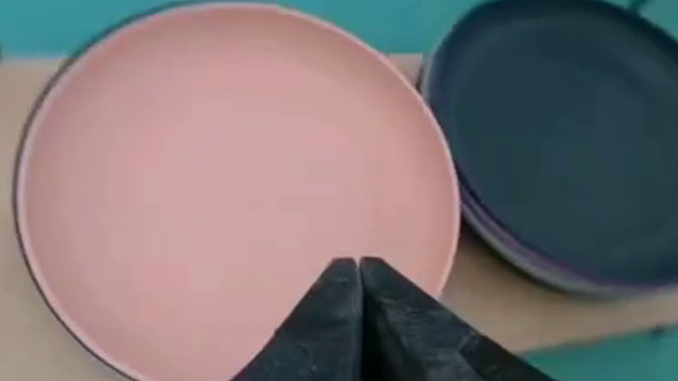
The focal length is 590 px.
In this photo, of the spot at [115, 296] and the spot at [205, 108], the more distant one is the spot at [205, 108].
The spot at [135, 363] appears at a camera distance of 23.6 centimetres.
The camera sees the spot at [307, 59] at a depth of 31.8 centimetres.
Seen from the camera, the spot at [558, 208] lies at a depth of 33.5 centimetres.
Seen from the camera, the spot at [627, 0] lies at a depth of 53.4 centimetres.
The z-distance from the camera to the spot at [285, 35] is 31.6 centimetres.
